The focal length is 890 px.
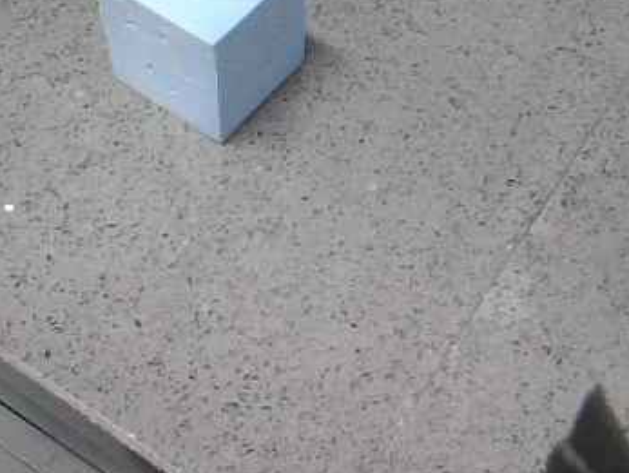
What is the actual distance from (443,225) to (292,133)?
7.5 centimetres

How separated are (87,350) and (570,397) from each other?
176 mm

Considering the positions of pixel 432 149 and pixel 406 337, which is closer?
pixel 406 337

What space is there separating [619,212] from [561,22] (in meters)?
0.103

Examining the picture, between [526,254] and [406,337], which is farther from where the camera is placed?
[526,254]

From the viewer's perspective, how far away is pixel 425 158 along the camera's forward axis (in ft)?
1.239

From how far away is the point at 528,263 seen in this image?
0.354 meters

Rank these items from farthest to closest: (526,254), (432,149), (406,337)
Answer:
(432,149) > (526,254) > (406,337)

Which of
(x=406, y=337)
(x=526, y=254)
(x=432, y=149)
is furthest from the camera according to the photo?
(x=432, y=149)

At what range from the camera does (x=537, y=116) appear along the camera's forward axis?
39.2 centimetres

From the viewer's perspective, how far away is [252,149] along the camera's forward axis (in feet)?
1.231

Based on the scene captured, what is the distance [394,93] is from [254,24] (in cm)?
8.0

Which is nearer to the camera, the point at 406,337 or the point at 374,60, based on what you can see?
the point at 406,337

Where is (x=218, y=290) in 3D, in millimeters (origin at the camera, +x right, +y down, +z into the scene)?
(-37, 21, 340)

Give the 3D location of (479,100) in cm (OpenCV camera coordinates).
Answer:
(7.0, -5.8, 39.5)

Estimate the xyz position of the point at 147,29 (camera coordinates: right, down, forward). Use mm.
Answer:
(-64, -79, 345)

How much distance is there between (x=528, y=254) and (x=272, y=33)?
13.3 cm

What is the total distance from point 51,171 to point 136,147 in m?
0.036

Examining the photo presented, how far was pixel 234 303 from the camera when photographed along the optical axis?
338 mm

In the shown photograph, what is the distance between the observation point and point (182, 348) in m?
0.326

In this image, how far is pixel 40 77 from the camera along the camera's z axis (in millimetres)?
390

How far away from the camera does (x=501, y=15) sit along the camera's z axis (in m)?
0.422

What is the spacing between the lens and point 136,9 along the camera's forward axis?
34.0cm
